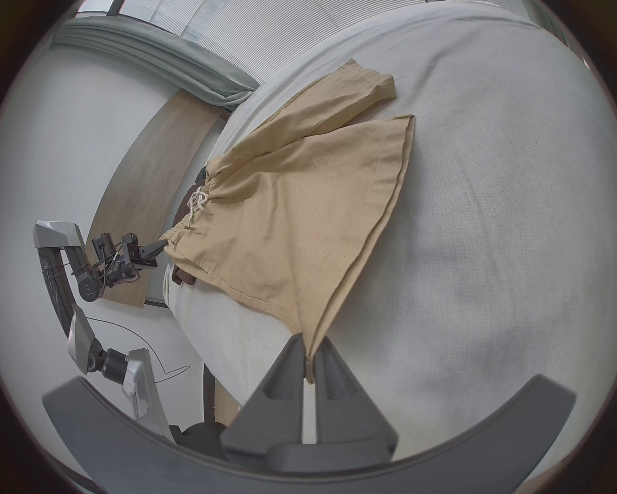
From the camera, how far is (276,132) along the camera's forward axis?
8.02 inches

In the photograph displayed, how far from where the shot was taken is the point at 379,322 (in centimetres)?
10.6

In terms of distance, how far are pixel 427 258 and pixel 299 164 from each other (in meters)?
0.167

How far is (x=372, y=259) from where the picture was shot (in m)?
0.122

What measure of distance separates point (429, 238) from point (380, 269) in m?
0.042

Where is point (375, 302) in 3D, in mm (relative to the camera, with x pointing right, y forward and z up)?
(48, 112, -40)

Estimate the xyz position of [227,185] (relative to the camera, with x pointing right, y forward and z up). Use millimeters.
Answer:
(-150, 280, 115)

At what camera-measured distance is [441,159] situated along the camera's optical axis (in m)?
0.103

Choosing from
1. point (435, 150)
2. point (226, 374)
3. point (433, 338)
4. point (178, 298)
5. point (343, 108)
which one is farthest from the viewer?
point (178, 298)

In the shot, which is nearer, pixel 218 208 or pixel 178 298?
pixel 218 208

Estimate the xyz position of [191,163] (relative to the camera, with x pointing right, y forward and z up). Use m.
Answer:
(-0.773, 0.891, 0.554)

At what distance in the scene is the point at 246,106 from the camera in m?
0.746

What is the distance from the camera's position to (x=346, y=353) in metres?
0.112

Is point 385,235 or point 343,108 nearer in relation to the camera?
point 385,235

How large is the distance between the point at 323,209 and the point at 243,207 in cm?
15.2

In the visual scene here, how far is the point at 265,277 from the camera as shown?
0.172 m

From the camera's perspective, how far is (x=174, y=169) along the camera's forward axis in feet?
2.543

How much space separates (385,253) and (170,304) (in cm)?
84.1

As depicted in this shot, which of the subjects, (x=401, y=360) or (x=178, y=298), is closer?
(x=401, y=360)

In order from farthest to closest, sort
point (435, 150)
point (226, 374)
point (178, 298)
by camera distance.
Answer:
point (178, 298) → point (226, 374) → point (435, 150)

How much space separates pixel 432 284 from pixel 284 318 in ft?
0.425

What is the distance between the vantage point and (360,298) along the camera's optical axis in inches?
4.71

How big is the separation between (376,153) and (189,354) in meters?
1.346
